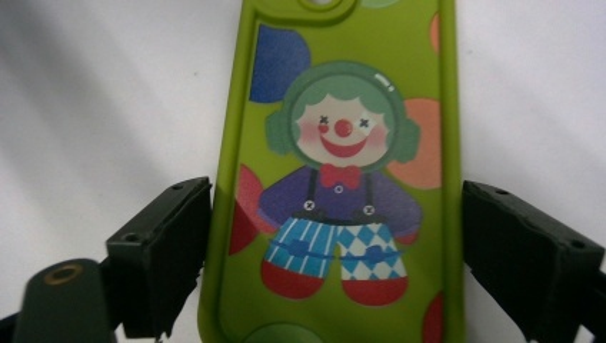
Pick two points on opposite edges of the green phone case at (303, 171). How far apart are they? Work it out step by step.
True span ≈ 6.9 cm
Opposite edges: (219, 171), (459, 171)
Span in pixels = 459 − 219 = 240 px
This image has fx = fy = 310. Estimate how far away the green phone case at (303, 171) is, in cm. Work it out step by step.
Distance from the camera = focal length × true span ÷ span in pixels = 310 × 6.9 ÷ 240 = 8.9 cm
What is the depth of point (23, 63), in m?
0.12
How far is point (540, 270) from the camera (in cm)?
6.1
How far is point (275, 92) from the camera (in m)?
0.10
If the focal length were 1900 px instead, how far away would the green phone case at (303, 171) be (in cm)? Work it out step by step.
Distance from the camera = focal length × true span ÷ span in pixels = 1900 × 6.9 ÷ 240 = 54.6 cm
